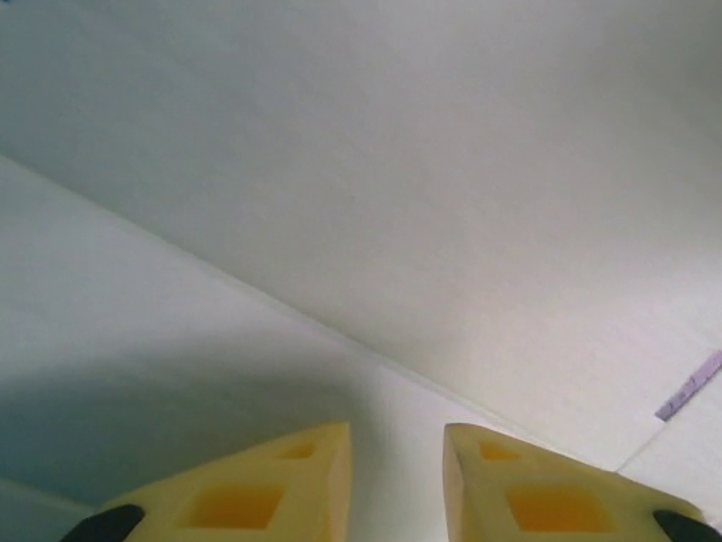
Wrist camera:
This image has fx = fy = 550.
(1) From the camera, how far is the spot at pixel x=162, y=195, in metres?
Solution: 0.083 meters
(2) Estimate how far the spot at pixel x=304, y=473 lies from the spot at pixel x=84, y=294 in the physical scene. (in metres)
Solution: 0.043 meters
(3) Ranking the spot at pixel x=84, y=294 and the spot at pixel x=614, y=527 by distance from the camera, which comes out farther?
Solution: the spot at pixel x=84, y=294
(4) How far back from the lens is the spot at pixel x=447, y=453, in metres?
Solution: 0.086 meters
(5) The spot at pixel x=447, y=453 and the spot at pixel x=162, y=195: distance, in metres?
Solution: 0.058 meters
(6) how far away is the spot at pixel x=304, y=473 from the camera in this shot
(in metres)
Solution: 0.073 meters
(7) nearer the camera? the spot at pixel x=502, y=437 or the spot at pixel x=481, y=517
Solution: the spot at pixel x=481, y=517
